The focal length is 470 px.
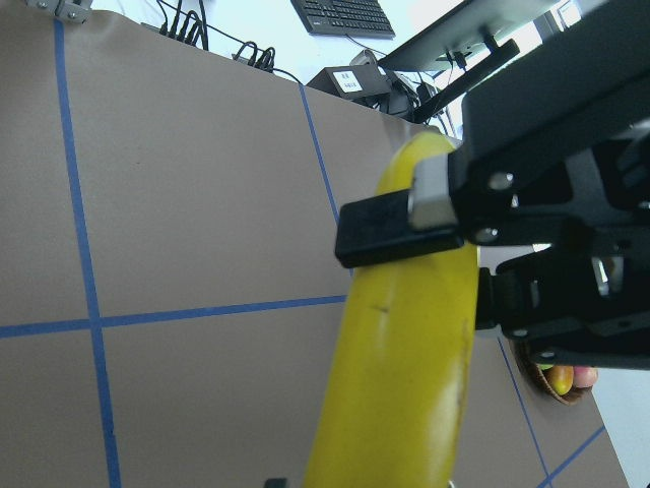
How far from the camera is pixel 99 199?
0.504 metres

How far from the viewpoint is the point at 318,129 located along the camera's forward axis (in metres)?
0.831

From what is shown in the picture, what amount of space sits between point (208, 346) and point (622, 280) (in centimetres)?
44.9

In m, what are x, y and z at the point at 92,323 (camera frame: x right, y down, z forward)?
(-0.223, 0.075, 0.453)

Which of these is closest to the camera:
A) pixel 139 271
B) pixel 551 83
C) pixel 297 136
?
pixel 551 83

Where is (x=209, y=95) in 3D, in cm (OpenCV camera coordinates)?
(-16.6, -21.7, 67.9)

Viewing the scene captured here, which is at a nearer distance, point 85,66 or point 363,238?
point 363,238

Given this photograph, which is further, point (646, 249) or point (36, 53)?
point (36, 53)

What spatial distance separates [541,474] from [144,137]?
0.917m

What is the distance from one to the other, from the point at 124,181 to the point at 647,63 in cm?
52.8

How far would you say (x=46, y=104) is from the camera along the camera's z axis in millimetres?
504

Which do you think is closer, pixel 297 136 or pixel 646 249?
pixel 646 249

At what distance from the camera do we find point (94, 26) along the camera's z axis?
585mm

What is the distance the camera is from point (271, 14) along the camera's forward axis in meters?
1.056

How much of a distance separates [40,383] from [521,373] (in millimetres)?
903

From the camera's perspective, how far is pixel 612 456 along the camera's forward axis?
3.789 feet

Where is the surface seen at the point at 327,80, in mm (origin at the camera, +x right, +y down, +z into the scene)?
(6, -353, 1008)

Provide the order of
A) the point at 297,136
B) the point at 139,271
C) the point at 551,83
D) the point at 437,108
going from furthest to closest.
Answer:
the point at 437,108, the point at 297,136, the point at 139,271, the point at 551,83

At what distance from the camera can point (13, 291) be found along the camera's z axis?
41.7cm

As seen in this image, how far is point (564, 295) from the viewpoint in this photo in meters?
0.164

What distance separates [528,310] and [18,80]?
54.7 centimetres

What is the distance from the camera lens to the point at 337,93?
100.5cm

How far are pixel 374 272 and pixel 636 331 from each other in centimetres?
9.6
